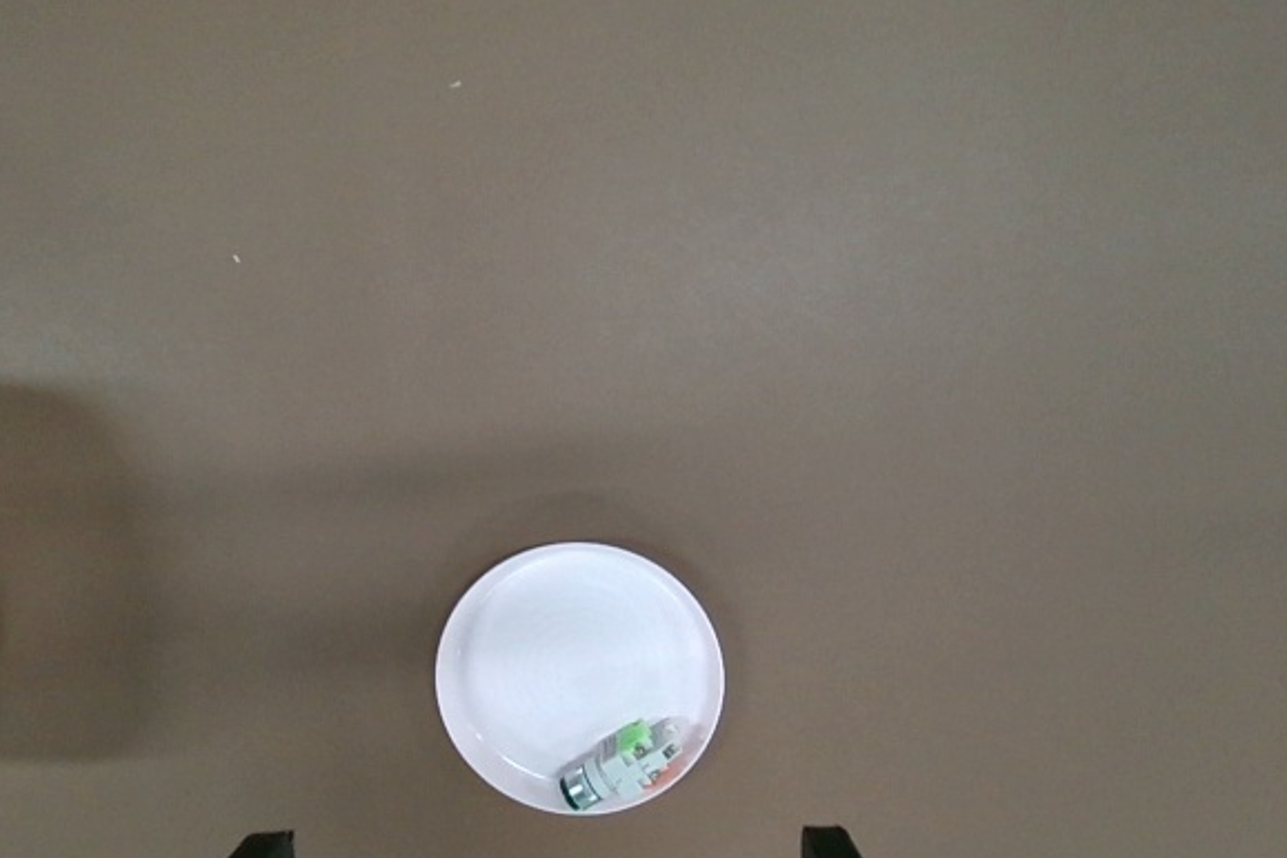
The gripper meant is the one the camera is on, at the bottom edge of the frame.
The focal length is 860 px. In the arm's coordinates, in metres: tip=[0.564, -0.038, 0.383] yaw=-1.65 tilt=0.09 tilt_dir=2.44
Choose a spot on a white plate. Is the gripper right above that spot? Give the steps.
White plate: pixel (572, 641)
Spot straight below the gripper: (613, 511)
Error right in the picture ≈ -0.027 m
Error up in the picture ≈ -0.084 m
Picture right, in the arm's axes = (cos(yaw), sin(yaw)) = (cos(-1.65), sin(-1.65)) = (-0.079, -0.997)
Picture up, in the arm's axes = (-sin(yaw), cos(yaw)) = (0.997, -0.079)
Move = error right · picture right + error up · picture up = -0.027 · (-0.079, -0.997) + (-0.084) · (0.997, -0.079) = (-0.082, 0.034) m
New position = tip + move = (0.564, -0.038) + (-0.082, 0.034) = (0.482, -0.004) m
Distance to move = √((-0.082)² + 0.034²) = 0.089 m
Lined up (within 0.02 m)? 0.089 ≥ 0.02, so no
